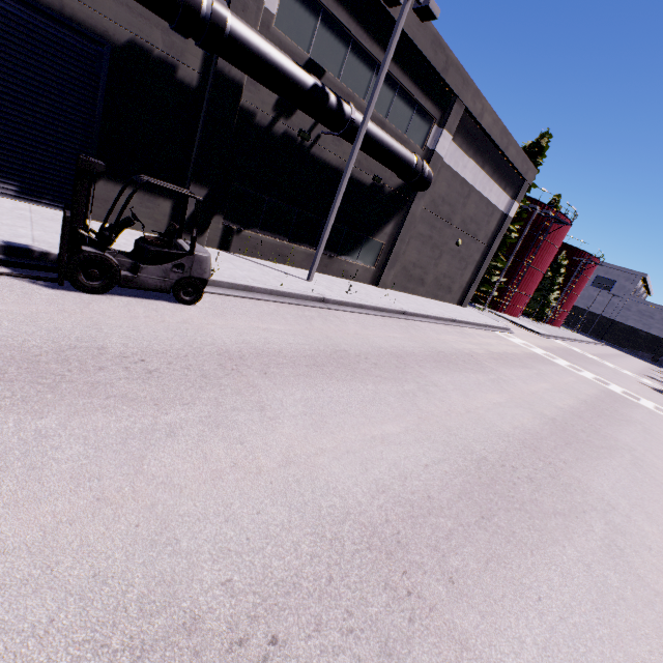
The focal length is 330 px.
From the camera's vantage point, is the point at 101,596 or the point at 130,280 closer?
the point at 101,596

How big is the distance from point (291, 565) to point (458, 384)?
716 centimetres

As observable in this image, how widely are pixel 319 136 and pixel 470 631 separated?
566 inches

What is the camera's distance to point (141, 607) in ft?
7.15

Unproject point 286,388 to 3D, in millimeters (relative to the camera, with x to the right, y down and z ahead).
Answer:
(-738, 942, 5430)

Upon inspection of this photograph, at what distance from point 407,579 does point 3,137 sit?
12.4m

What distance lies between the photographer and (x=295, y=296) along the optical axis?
10688 millimetres

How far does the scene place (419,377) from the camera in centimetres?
827

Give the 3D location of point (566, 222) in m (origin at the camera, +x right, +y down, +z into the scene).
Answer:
(24.29, -11.31, 34.31)

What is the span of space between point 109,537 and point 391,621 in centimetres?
230

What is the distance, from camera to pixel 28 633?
1891 mm

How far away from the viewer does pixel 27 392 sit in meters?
3.46

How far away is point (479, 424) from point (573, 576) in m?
3.23

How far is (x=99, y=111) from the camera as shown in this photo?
28.7 feet

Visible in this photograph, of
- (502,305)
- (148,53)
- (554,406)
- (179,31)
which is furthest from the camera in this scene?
(502,305)

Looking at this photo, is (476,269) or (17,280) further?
(476,269)

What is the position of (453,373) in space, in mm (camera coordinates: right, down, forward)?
(3554, 1225, 9680)

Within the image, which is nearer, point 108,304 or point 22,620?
point 22,620

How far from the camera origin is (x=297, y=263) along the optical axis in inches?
592

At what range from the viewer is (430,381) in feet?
27.2

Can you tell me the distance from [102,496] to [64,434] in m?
0.85

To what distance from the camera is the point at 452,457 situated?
210 inches

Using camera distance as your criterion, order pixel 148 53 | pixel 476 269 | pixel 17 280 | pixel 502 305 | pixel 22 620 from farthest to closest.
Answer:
1. pixel 502 305
2. pixel 476 269
3. pixel 148 53
4. pixel 17 280
5. pixel 22 620
